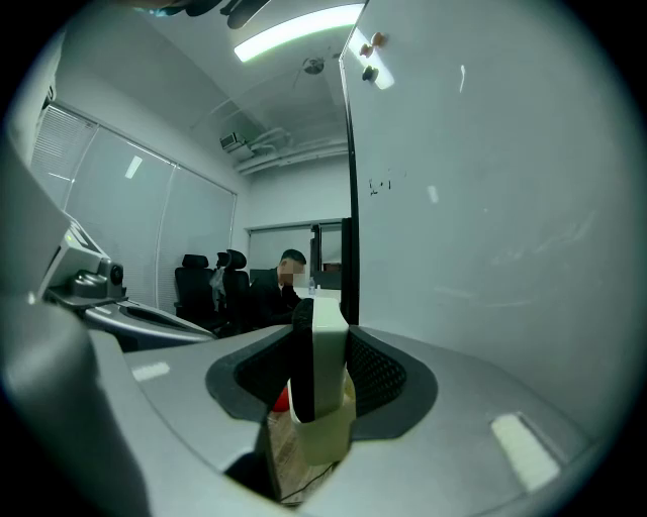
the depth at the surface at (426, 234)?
107 mm

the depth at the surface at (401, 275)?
134 mm

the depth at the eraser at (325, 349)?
85 mm

